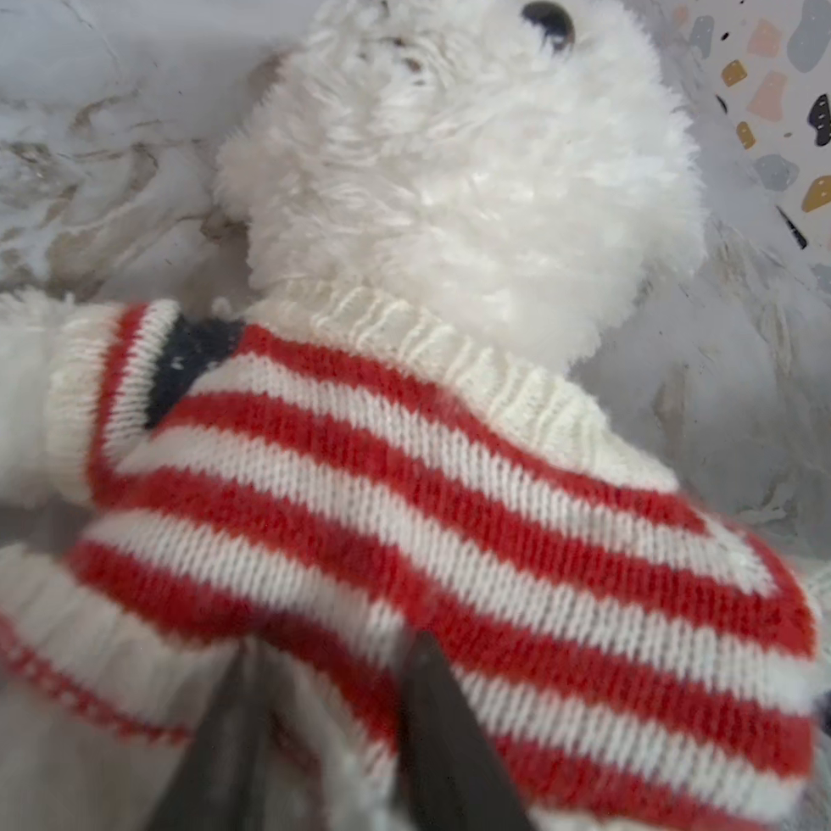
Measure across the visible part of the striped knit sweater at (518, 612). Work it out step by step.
Actual span ≈ 14.7 cm
Opposite edges: (47, 440), (813, 720)
Span in pixels = √((813 - 47)² + (720 - 440)²) = 816 px
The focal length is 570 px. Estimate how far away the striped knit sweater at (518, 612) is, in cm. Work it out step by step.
Distance from the camera = focal length · actual span / span in pixels = 570 · 14.7 / 816 = 10.3 cm
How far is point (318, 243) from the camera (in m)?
0.132
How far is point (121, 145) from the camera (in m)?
0.200
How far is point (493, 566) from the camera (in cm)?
9.7
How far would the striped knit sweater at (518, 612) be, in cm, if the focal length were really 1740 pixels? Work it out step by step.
Distance from the camera = focal length · actual span / span in pixels = 1740 · 14.7 / 816 = 31.3 cm
